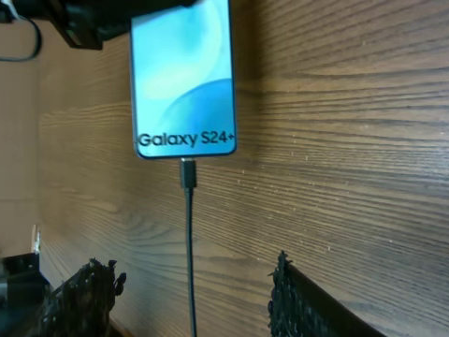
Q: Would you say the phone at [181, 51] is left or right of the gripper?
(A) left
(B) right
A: (A)
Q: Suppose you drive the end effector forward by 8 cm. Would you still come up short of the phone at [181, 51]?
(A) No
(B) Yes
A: (B)
